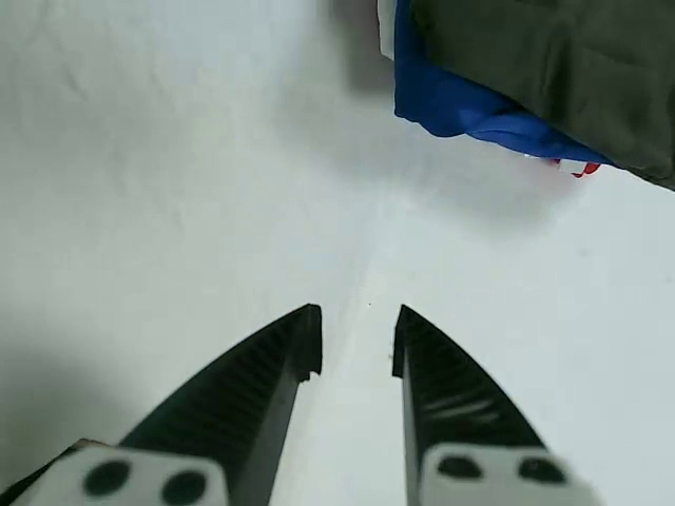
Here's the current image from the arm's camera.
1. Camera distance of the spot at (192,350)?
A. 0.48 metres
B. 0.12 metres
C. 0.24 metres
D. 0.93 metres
C. 0.24 metres
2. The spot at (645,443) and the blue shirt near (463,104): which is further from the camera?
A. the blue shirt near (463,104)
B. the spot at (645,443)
B. the spot at (645,443)
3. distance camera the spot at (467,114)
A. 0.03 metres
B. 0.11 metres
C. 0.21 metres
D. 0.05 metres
C. 0.21 metres
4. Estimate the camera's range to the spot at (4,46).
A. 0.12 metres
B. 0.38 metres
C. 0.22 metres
C. 0.22 metres
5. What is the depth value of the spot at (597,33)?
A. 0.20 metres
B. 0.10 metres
A. 0.20 metres
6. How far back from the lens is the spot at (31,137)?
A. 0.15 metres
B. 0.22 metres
B. 0.22 metres
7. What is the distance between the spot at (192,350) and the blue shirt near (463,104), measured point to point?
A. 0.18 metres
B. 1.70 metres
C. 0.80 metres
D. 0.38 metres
A. 0.18 metres
